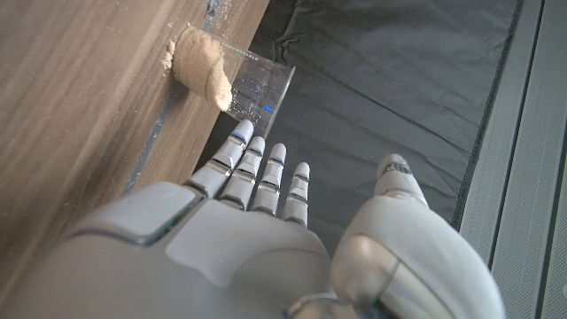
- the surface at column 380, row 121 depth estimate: 0.622 metres
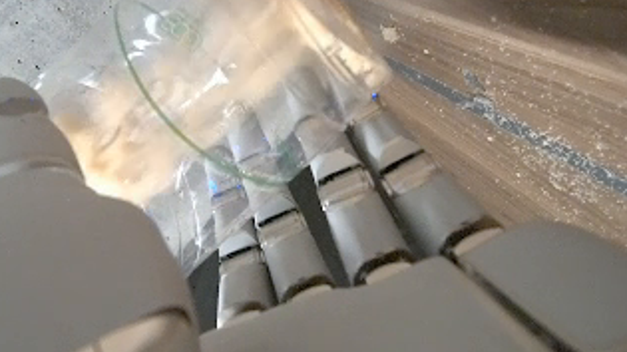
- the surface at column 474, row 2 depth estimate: 0.234 metres
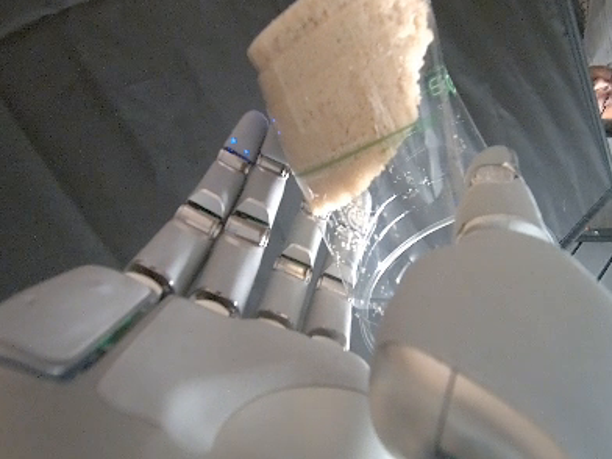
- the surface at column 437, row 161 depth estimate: 0.101 metres
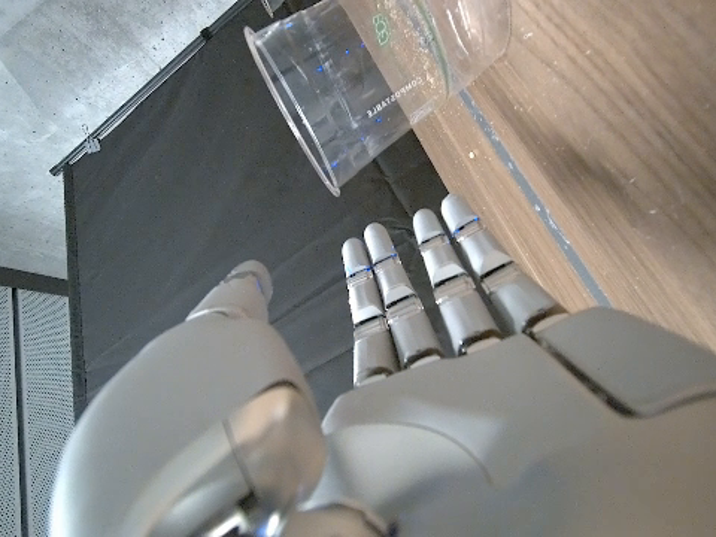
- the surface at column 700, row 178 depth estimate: 0.109 metres
